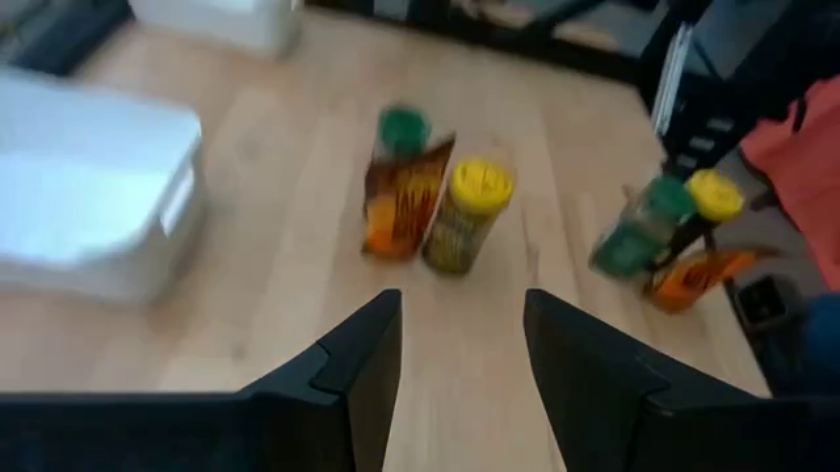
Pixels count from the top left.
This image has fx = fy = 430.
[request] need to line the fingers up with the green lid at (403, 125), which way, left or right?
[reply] left
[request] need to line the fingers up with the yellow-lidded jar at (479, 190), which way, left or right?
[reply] right
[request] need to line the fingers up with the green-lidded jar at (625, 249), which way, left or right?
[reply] right
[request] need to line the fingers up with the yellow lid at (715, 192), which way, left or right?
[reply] right
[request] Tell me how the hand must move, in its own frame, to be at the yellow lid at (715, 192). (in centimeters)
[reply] 25.4 right; 3.3 down; 27.9 forward
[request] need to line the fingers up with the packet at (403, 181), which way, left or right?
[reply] left
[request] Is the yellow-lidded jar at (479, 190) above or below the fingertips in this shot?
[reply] above
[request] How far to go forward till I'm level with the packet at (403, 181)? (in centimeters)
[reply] 21.6
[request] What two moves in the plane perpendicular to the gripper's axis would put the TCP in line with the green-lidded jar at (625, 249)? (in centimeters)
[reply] 18.1 right; 9.0 down
